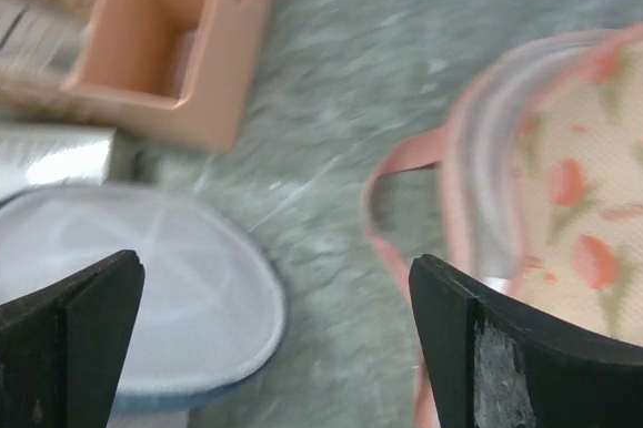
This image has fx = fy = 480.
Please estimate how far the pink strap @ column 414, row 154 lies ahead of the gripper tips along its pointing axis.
13.5 cm
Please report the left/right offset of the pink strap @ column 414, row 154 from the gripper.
right 8.0 cm
